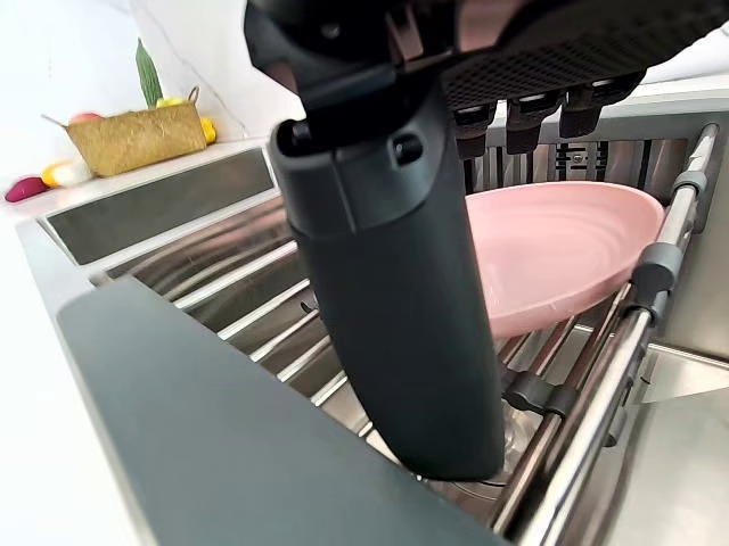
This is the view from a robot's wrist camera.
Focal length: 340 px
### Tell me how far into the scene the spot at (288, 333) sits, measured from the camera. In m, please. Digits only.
0.255

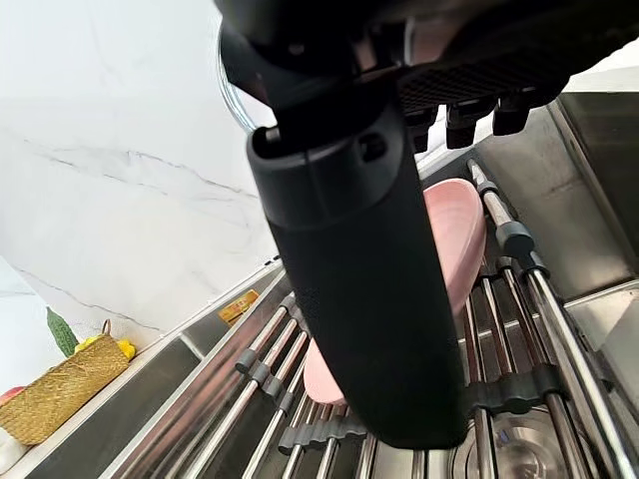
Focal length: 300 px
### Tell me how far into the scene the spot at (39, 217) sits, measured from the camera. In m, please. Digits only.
0.582

